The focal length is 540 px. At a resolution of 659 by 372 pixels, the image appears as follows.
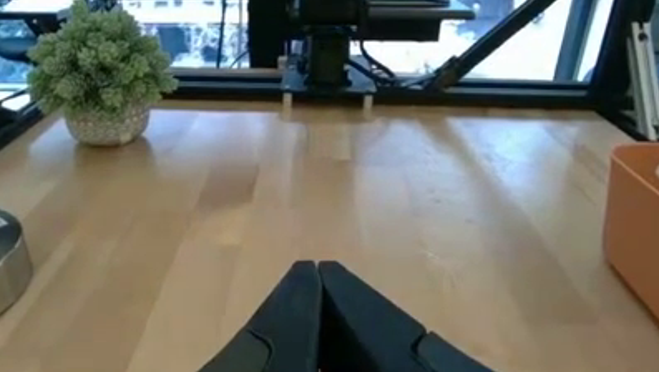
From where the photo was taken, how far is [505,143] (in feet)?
2.07

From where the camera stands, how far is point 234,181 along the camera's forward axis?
509 mm

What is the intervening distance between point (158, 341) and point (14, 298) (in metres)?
0.11

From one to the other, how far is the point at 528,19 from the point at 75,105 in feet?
1.79

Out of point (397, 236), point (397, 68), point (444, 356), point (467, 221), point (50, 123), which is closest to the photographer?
point (444, 356)

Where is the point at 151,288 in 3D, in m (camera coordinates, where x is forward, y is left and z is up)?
(0.353, 0.121, -0.070)

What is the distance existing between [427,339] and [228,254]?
1.098 feet

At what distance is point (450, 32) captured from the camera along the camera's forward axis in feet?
3.59

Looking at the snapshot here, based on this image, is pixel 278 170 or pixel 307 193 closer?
pixel 307 193

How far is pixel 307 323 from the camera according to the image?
0.08 m

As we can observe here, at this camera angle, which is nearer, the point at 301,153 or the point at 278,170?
the point at 278,170

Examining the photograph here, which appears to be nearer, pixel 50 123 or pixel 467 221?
pixel 467 221

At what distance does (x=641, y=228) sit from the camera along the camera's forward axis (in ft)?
1.18

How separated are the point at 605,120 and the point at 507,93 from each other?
0.12 m

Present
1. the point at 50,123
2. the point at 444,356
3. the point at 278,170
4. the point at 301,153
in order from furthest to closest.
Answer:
the point at 50,123 > the point at 301,153 > the point at 278,170 > the point at 444,356

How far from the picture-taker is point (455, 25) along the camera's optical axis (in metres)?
1.08

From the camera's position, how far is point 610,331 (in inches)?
13.76

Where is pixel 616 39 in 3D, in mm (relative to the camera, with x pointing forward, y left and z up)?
(724, -354, 183)

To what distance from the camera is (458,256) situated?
416mm

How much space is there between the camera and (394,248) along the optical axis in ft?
1.38

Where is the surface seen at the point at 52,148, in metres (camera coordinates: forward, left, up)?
(0.556, 0.305, 0.041)

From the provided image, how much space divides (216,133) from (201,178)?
0.12m

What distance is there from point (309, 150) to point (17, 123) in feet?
1.12
